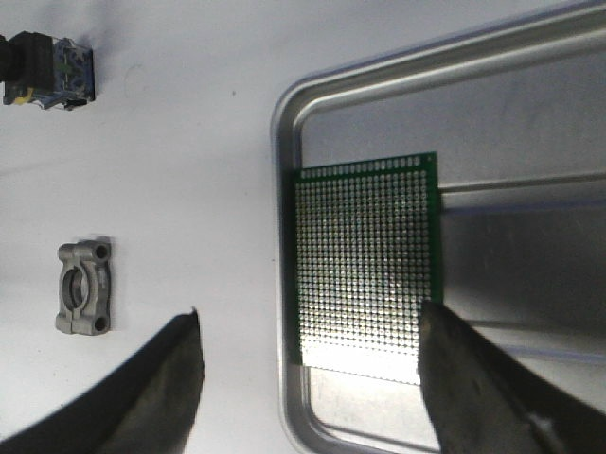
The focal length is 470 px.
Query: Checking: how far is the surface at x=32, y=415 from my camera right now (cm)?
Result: About 32.0 cm from the camera.
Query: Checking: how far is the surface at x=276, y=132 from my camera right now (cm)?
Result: About 19.0 cm from the camera.
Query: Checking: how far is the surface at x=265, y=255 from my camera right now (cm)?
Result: About 20.5 cm from the camera.
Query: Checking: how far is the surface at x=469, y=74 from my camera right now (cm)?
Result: About 15.3 cm from the camera.
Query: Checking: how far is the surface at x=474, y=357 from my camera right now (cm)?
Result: About 8.7 cm from the camera.
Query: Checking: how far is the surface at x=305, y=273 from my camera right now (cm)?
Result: About 18.8 cm from the camera.
